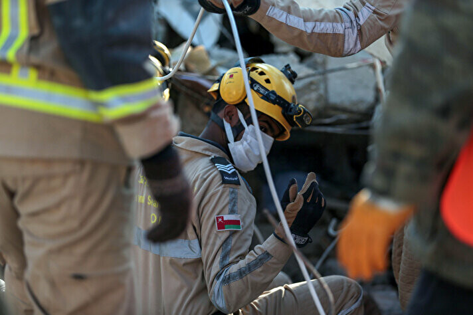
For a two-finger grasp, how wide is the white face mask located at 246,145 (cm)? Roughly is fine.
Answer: 20 centimetres.
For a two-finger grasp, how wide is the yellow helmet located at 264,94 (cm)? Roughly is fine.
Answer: 18 centimetres.
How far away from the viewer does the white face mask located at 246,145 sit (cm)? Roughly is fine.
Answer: 253 centimetres.
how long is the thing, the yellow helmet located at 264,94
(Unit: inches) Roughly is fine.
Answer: 13 inches.
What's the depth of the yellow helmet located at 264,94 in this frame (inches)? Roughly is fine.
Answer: 102 inches.
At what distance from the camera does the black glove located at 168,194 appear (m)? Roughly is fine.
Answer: 1.74 metres.
